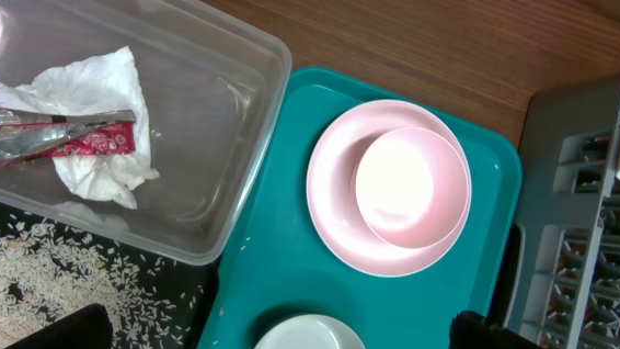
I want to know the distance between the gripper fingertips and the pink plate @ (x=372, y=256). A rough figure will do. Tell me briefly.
Close to 30 centimetres.
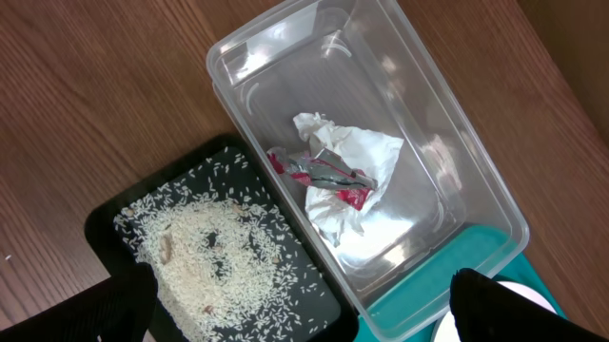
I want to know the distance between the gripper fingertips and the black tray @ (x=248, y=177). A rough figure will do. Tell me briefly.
Close to 28 centimetres.
